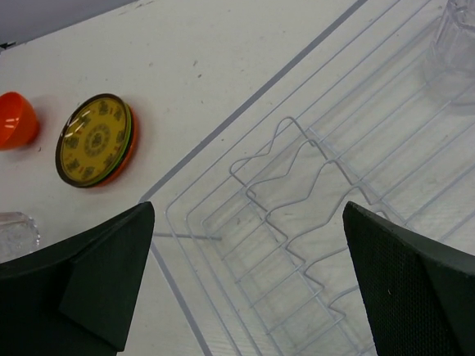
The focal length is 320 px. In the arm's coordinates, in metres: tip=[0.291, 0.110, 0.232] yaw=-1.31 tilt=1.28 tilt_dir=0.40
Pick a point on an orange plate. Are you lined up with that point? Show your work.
Orange plate: at (133, 145)
Spot straight below the gripper: (332, 252)
Error right in the picture ~ -0.274 m
Error up in the picture ~ 0.164 m
Picture right, in the arm's axes = (cos(yaw), sin(yaw)) = (cos(-1.31), sin(-1.31)) = (0.258, -0.966)
Picture up, in the arm's axes = (-sin(yaw), cos(yaw)) = (0.966, 0.258)
Move = error right * picture right + error up * picture up = -0.274 * (0.258, -0.966) + 0.164 * (0.966, 0.258) = (0.088, 0.307) m
Goal = tip + move = (0.291, 0.110) + (0.088, 0.307) = (0.379, 0.417) m
Distance to move = sqrt(0.088**2 + 0.307**2) = 0.319 m
Lined up (within 0.02 m)? 0.319 >= 0.02, so no
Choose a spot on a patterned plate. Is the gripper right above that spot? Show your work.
Patterned plate: at (95, 139)
Spot straight below the gripper: (332, 252)
Error right in the picture ~ -0.342 m
Error up in the picture ~ 0.180 m
Picture right, in the arm's axes = (cos(yaw), sin(yaw)) = (cos(-1.31), sin(-1.31)) = (0.258, -0.966)
Picture up, in the arm's axes = (-sin(yaw), cos(yaw)) = (0.966, 0.258)
Move = error right * picture right + error up * picture up = -0.342 * (0.258, -0.966) + 0.180 * (0.966, 0.258) = (0.086, 0.377) m
Goal = tip + move = (0.291, 0.110) + (0.086, 0.377) = (0.377, 0.487) m
Distance to move = sqrt(0.086**2 + 0.377**2) = 0.387 m
Lined up (within 0.02 m)? 0.387 >= 0.02, so no
